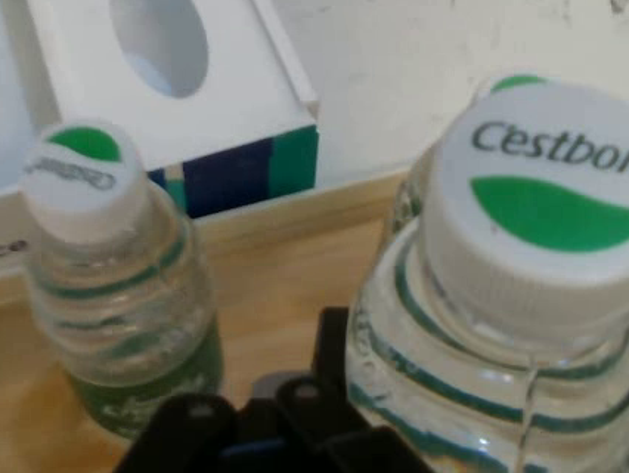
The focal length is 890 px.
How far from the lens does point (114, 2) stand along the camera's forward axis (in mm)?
421

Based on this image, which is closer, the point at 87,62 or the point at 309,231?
the point at 87,62

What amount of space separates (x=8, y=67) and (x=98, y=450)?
0.221 m

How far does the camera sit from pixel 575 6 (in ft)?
1.716

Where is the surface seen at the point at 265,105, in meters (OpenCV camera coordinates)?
(-0.022, -0.058, 0.390)

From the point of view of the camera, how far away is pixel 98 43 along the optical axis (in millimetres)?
401

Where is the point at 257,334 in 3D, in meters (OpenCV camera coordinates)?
(-0.026, 0.045, 0.415)

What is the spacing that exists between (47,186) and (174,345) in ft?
0.266

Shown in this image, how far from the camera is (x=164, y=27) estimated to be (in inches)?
16.83

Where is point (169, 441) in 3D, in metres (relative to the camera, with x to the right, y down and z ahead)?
(-0.020, 0.029, 0.126)

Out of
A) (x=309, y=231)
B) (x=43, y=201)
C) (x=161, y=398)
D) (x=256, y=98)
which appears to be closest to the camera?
(x=43, y=201)

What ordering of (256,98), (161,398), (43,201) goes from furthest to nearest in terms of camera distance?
(256,98) > (161,398) > (43,201)

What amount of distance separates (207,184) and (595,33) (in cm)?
25.6

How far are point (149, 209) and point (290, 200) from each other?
18.2 cm

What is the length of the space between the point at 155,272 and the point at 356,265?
183 millimetres

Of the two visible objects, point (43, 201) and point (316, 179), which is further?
point (316, 179)

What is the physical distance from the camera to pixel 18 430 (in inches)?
15.41

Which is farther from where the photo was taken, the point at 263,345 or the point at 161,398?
the point at 263,345

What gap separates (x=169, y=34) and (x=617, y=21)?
0.866 ft

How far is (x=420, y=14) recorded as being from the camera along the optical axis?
1.696ft

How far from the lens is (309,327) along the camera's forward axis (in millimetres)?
418

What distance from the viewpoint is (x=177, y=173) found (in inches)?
15.10

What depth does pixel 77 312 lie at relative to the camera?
26.6 cm
